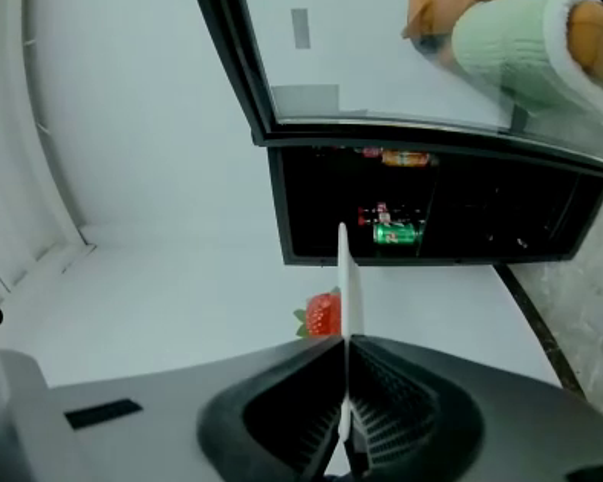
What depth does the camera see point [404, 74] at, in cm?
27.1 centimeters
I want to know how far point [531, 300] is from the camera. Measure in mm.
673 millimeters
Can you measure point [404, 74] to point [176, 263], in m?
1.266 meters
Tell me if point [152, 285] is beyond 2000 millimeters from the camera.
no
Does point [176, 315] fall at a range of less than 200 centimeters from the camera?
yes
